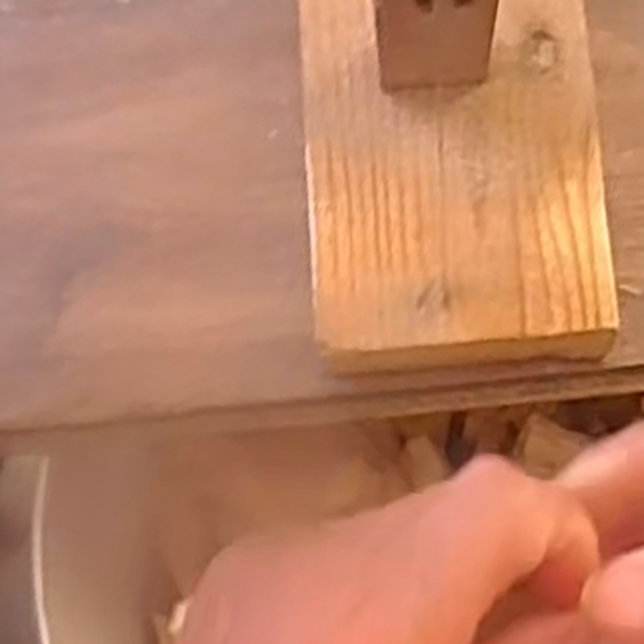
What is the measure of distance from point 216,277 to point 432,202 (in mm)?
73

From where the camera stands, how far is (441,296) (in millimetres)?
375

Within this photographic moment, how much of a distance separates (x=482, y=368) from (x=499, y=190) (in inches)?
2.10

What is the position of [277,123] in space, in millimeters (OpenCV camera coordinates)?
(-14, -63, 421)

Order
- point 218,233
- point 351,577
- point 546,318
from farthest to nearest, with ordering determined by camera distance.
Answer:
point 218,233 → point 546,318 → point 351,577

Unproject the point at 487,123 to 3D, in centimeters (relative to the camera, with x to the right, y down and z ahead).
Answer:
(5.1, -6.0, 39.1)

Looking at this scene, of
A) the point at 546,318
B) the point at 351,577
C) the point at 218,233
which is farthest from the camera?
the point at 218,233

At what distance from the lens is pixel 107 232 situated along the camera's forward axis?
0.415 metres

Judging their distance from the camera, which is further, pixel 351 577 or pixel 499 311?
pixel 499 311

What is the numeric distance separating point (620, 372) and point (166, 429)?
141mm

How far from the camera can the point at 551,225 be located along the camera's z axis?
15.00 inches

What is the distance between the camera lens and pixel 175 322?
1.323 ft

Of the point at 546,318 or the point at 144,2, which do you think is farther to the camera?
the point at 144,2

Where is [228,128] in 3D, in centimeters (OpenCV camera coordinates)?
(-2.9, -6.1, 42.2)

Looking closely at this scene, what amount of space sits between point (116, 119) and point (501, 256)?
0.448 feet

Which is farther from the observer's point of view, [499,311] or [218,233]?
[218,233]

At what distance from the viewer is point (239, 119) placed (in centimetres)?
42.2

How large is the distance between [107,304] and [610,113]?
17.1cm

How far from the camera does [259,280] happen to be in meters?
0.404

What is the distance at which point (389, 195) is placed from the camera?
0.387 meters

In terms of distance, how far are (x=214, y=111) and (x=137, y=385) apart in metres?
0.094

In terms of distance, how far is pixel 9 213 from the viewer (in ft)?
1.376

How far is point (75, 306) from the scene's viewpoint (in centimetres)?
40.7
